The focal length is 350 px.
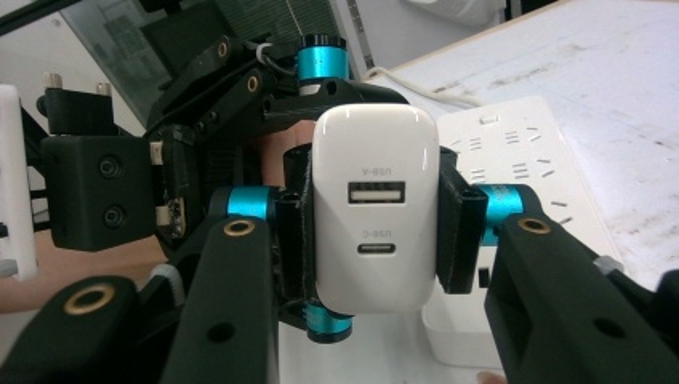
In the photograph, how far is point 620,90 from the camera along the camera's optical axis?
0.301 meters

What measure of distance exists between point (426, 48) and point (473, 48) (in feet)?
4.519

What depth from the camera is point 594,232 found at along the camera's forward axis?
0.541 ft

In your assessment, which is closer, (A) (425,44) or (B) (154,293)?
(B) (154,293)

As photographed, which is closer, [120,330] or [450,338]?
[120,330]

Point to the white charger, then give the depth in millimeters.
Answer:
(372,210), 91 millimeters

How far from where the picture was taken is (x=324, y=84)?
0.331 feet

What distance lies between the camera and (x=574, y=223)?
0.173 m

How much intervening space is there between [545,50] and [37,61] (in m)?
2.288

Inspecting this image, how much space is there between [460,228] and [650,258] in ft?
0.527

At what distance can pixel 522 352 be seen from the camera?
0.222 feet

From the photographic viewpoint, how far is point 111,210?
0.132 metres

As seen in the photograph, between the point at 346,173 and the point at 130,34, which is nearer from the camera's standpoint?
the point at 346,173

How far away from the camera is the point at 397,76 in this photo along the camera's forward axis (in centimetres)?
52.8

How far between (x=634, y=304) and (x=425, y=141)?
0.054 metres

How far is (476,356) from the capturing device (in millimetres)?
157

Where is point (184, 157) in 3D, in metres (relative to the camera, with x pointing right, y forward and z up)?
(-0.063, 0.142, 0.014)

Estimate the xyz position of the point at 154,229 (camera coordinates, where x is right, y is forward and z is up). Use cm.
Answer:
(-7.9, 14.9, -1.7)
